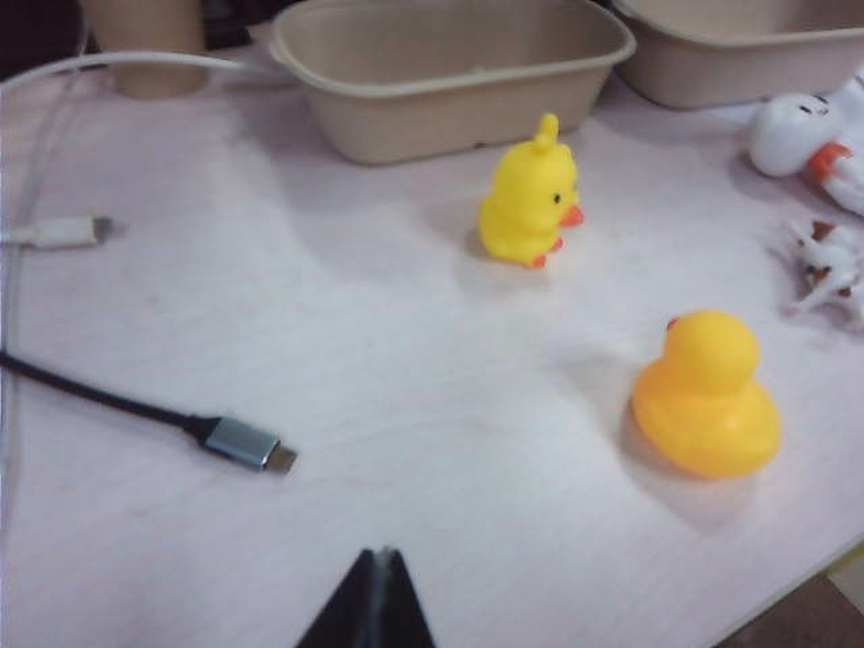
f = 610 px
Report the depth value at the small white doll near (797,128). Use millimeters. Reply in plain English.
Relative to the camera, the small white doll near (797,128) sits at a depth of 303 millimeters.
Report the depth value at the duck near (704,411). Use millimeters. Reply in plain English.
Relative to the camera, the duck near (704,411) sits at a depth of 191 millimeters.
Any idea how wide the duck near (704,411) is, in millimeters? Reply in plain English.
Width-wise, the duck near (704,411) comes in at 41 millimeters.
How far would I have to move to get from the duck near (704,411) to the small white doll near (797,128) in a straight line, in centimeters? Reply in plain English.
The distance of the duck near (704,411) from the small white doll near (797,128) is about 19.1 centimeters.
